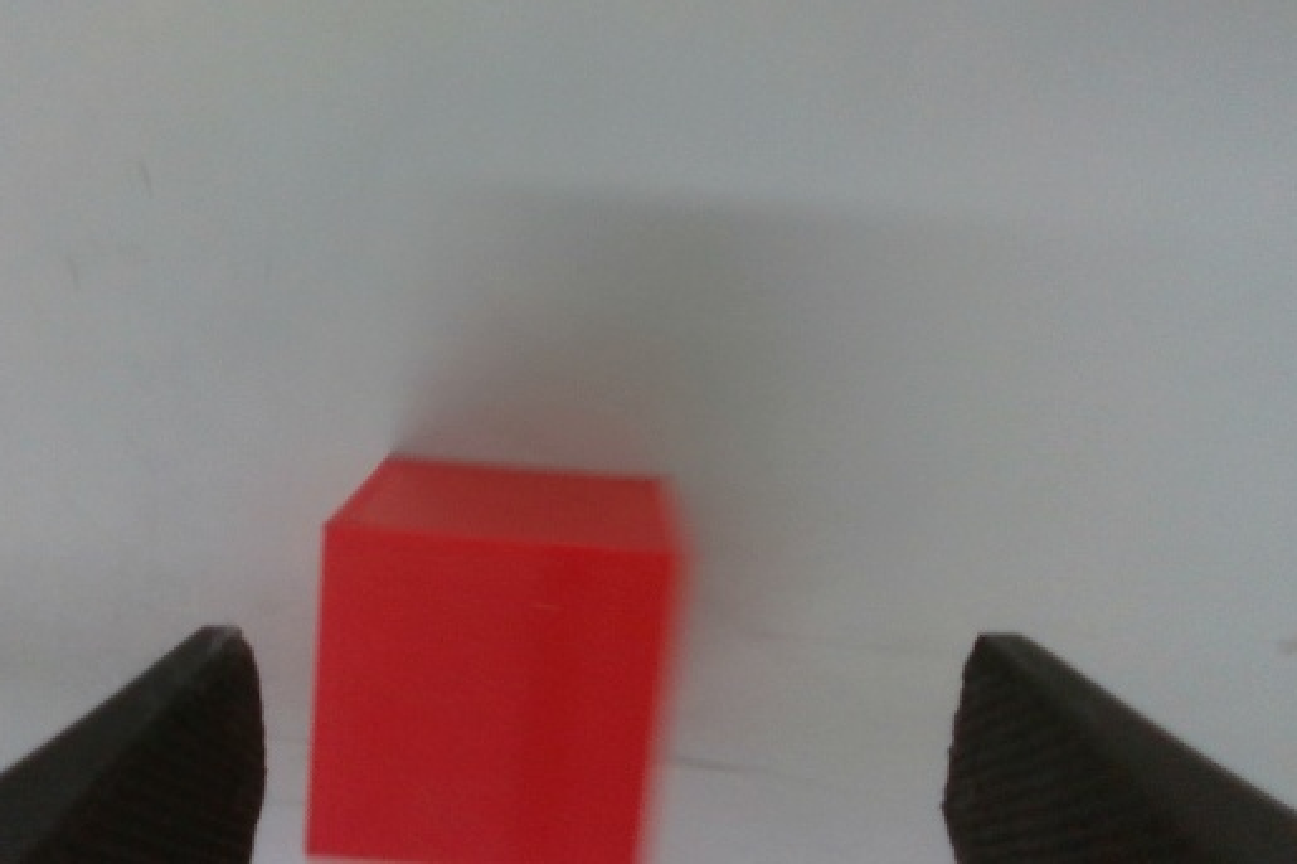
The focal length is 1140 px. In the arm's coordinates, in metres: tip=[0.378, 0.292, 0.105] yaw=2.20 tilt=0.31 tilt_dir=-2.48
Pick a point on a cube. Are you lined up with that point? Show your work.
Cube: pixel (492, 688)
Going straight down, the gripper lands at: (588, 639)
Offset right in the image ≈ -0.013 m
Offset up in the image ≈ -0.006 m
Image right, in the arm's axes = (cos(yaw), sin(yaw)) = (cos(2.20), sin(2.20)) = (-0.589, 0.808)
Image up, in the arm's axes = (-sin(yaw), cos(yaw)) = (-0.808, -0.589)
Move = offset right × image right + offset up × image up = -0.013 × (-0.589, 0.808) + (-0.006) × (-0.808, -0.589) = (0.013, -0.007) m
New position = tip + move = (0.378, 0.292) + (0.013, -0.007) = (0.391, 0.285) m
Length of the move = √(0.013² + (-0.007)²) = 0.015 m
Lined up (within 0.02 m)? 0.015 < 0.02, so yes
